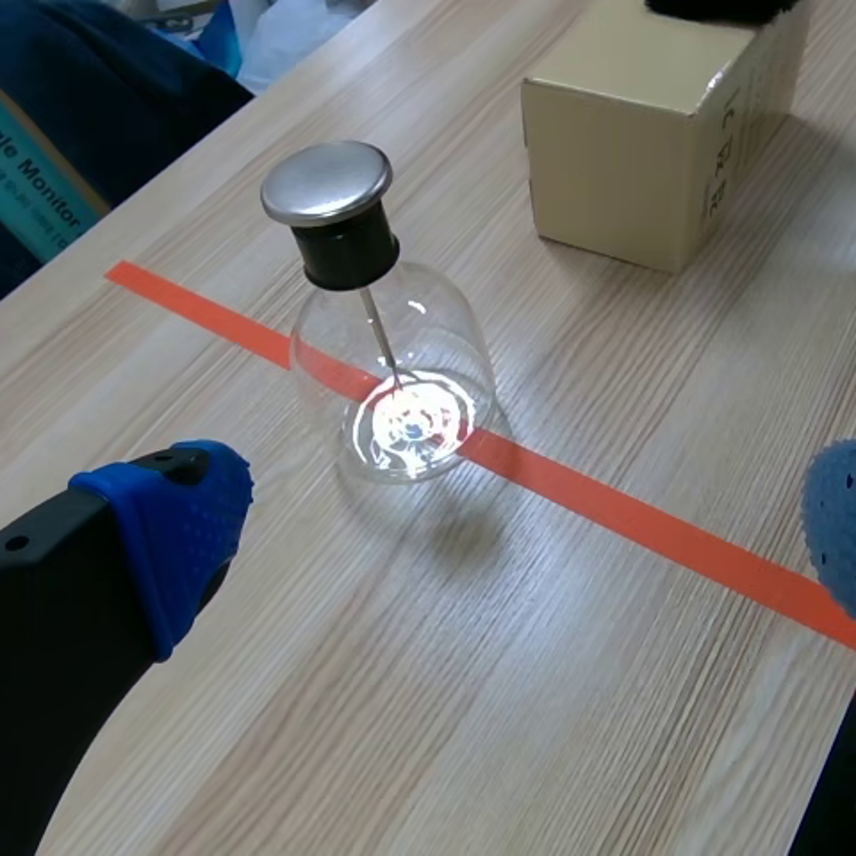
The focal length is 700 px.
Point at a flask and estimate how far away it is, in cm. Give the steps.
Location: (389, 357)
Edges: (304, 151), (434, 475)
Size in the image = sqrt((434 - 304)^2 + (475 - 151)^2) = 349 px
Actual size: about 16.1 cm
Distance = focal length * actual size / size in the image = 700 * 16.1 / 349 = 32.3 cm
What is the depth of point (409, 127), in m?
0.546
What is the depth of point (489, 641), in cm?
30.7
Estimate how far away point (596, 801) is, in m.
0.264
